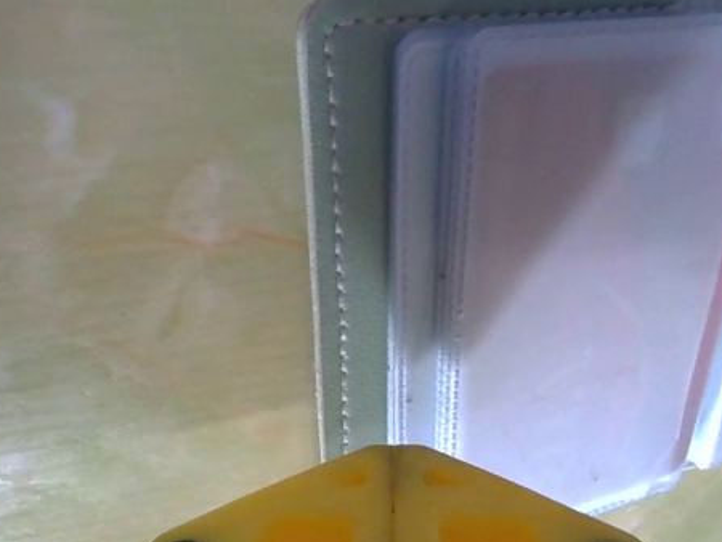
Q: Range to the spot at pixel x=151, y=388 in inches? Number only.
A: 3.8
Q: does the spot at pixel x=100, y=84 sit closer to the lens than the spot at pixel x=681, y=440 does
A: Yes
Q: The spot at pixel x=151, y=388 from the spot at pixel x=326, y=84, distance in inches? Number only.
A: 2.0
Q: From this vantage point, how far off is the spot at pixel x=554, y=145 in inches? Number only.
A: 3.6
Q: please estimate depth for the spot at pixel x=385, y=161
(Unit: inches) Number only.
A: 3.5
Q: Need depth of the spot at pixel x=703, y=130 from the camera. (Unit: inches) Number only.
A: 3.9
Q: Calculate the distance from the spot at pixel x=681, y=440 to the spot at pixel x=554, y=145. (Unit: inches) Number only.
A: 3.0
